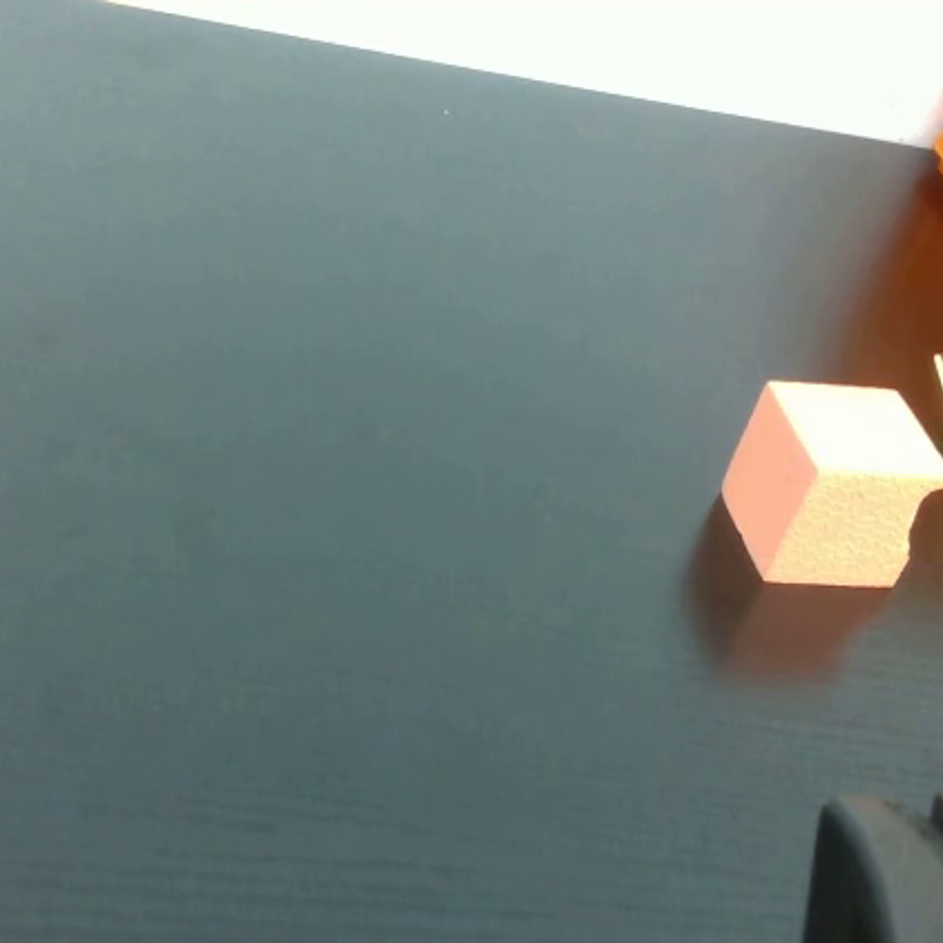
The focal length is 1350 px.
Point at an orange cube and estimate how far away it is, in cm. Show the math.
Position in the image: (834, 468)
Edge pixels: (725, 478), (928, 492)
Span in pixels = √((928 - 725)² + (492 - 478)²) = 203 px
Physical span ≈ 5.4 cm
Distance from the camera = focal length · physical span / span in pixels = 1350 · 5.4 / 203 = 35.9 cm
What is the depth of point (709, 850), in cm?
28.0
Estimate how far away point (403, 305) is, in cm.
42.6
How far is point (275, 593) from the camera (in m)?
0.316
